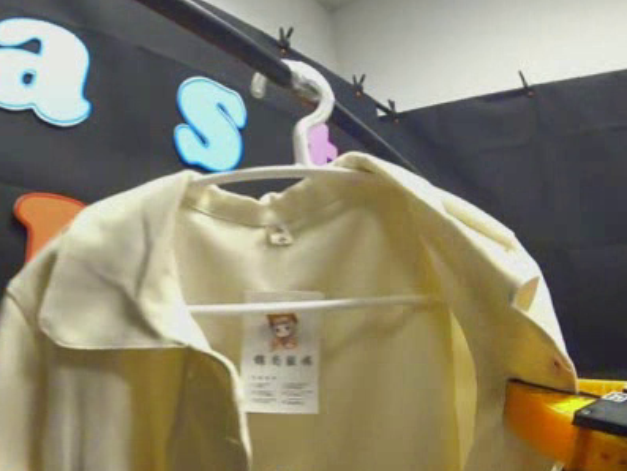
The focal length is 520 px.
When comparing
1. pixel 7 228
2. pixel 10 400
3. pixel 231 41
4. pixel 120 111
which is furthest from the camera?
pixel 120 111

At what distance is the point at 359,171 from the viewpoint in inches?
13.17

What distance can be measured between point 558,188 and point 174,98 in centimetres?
104.9

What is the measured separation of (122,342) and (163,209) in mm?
94

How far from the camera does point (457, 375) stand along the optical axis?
303mm

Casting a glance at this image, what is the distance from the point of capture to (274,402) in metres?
0.30

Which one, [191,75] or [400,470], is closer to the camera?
[400,470]

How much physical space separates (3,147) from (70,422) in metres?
0.63

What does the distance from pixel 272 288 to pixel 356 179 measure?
9.8cm

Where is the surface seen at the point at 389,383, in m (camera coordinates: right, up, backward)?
(0.052, -0.102, -0.304)

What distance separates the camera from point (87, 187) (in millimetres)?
777

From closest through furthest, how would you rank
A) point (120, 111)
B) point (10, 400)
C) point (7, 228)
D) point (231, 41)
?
point (10, 400) → point (231, 41) → point (7, 228) → point (120, 111)

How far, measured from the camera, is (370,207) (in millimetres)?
338

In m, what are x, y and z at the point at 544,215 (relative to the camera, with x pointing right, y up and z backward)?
(0.633, 0.063, -1.267)

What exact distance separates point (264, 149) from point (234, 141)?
8.3 centimetres

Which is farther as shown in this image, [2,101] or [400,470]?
[2,101]

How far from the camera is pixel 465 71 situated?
2.04m

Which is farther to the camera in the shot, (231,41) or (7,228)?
(7,228)

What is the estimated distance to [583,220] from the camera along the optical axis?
1.33 m

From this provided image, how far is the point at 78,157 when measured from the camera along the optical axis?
2.549 ft

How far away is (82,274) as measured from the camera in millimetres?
258

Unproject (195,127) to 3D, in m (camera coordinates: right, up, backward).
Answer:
(-0.225, 0.244, -0.959)

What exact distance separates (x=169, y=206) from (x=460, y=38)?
2.19 metres
